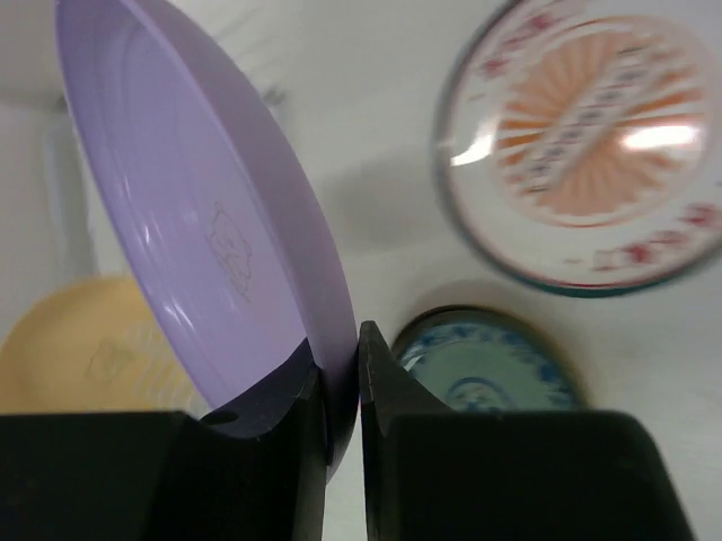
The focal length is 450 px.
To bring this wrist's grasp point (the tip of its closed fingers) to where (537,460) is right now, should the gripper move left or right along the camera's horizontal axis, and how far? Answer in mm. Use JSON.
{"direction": "right", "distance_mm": 17}

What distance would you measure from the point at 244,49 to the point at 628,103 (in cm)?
35.4

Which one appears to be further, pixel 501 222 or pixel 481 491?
pixel 501 222

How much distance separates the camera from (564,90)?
0.253 meters

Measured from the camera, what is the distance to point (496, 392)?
29.7 cm

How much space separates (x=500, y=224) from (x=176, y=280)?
195 millimetres

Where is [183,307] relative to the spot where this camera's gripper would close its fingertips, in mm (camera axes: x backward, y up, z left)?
(-69, 3, 83)

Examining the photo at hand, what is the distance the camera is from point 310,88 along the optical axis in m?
0.389

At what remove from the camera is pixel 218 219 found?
0.175 m

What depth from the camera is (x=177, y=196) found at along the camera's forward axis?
18.8 centimetres

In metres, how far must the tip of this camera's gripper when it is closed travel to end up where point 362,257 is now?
0.229

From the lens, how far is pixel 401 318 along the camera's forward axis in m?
0.359

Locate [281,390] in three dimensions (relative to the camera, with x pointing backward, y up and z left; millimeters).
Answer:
(-87, -23, 16)

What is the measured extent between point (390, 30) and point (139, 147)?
22.6cm

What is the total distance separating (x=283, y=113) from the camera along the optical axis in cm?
41.3

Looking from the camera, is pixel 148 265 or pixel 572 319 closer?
pixel 148 265

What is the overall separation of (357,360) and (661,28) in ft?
0.781

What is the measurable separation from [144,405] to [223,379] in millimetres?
341

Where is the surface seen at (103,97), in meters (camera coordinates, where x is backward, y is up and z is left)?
(-0.178, 0.071, 0.105)

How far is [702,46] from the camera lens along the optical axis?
0.212 m

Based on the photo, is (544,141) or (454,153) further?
(454,153)

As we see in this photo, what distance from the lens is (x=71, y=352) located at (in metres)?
0.459

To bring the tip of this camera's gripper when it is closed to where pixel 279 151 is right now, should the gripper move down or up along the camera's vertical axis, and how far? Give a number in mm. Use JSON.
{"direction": "up", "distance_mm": 47}

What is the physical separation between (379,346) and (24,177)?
86.5cm

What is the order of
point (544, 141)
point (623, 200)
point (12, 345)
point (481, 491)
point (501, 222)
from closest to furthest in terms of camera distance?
point (481, 491)
point (623, 200)
point (544, 141)
point (501, 222)
point (12, 345)

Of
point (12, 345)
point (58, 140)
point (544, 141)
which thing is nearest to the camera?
point (544, 141)

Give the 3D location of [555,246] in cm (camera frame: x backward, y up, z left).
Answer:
(-26.6, 1.7, -11.5)
